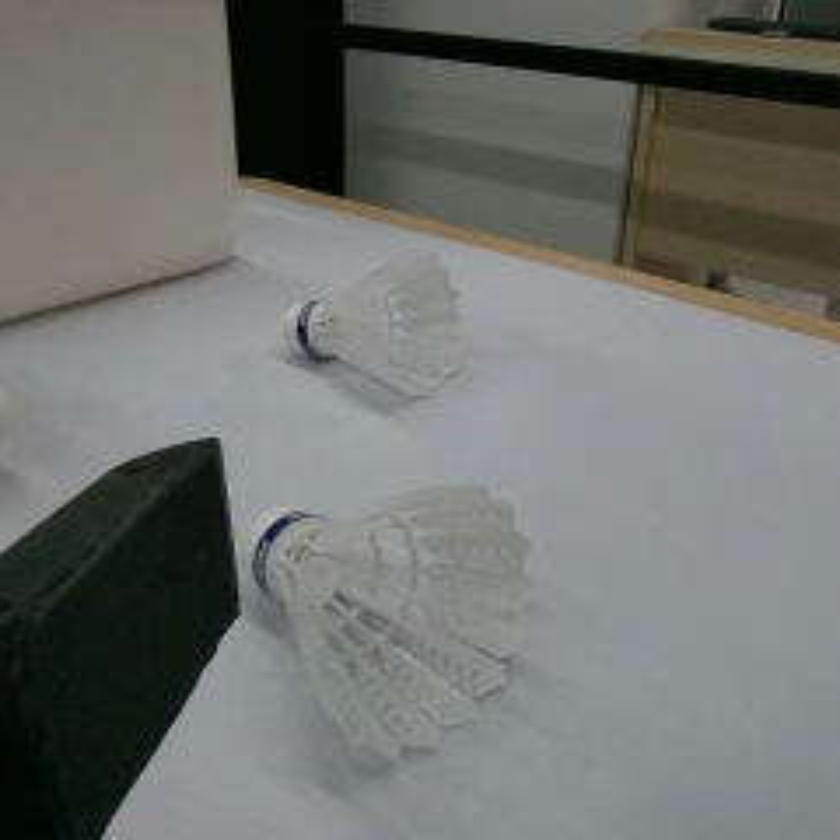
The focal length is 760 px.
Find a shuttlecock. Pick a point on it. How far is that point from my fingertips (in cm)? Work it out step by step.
Where the fingertips would meet: pixel (573, 464), depth: about 11.2 cm
Shuttlecock: pixel (414, 645), depth: about 20.3 cm
Forward = object depth - fingertip depth = 20.3 - 11.2 = 9.1 cm
Right of the fingertips: about -3.5 cm
Down from the fingertips: about 5.4 cm
Straight-line distance = sqrt(forward^2 + right^2 + down^2) = sqrt(9.1^2 + (-3.5)^2 + 5.4^2) = 11.1 cm
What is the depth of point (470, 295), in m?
0.444
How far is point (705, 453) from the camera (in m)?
0.303
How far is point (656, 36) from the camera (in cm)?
137.1
